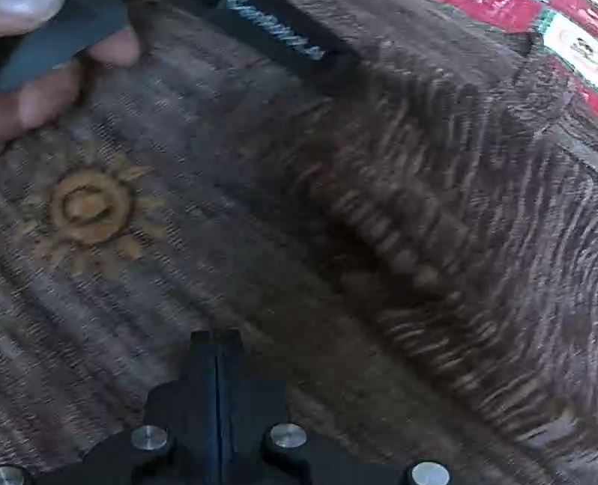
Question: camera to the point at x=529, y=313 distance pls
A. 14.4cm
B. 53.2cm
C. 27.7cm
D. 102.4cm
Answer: A.

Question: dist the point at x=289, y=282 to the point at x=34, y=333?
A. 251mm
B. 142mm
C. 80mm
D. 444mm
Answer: C.

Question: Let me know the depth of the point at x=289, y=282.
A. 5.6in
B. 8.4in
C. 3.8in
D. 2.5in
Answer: A.

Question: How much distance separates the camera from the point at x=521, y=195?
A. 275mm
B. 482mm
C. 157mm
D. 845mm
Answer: C.

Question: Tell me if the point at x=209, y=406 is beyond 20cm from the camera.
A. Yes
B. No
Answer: B.

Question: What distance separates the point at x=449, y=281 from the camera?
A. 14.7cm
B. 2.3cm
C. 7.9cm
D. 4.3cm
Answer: A.

